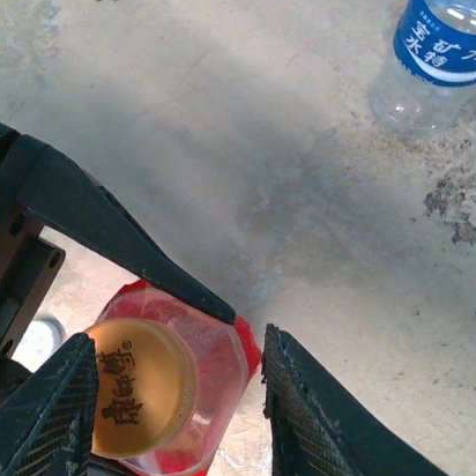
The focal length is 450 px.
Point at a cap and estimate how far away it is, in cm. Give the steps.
Pixel: (146, 365)
Edge pixels: (140, 319), (146, 452)
Apparent span = √((146 − 140)² + (452 − 319)²) = 133 px
Actual span ≈ 2.8 cm
Distance from the camera = focal length × actual span / apparent span = 450 × 2.8 / 133 = 9.5 cm
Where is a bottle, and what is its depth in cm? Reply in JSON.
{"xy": [475, 5], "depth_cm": 22.7}
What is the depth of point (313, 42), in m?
0.377
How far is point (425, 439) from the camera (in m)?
0.274
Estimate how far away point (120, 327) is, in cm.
10.6
